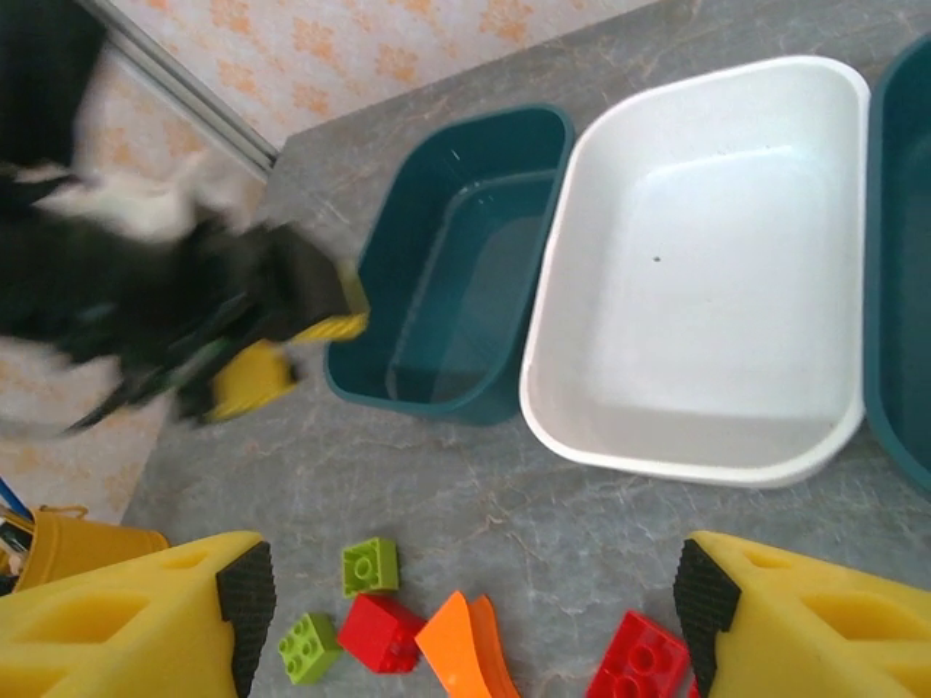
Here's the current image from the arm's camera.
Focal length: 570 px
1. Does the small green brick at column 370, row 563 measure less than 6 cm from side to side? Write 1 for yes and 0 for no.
1
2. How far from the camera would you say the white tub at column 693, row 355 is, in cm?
Estimated at 33.7 cm.
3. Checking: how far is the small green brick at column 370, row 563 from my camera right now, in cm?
Somewhere near 37.2 cm.
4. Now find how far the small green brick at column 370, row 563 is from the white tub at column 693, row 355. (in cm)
Approximately 24.3 cm.
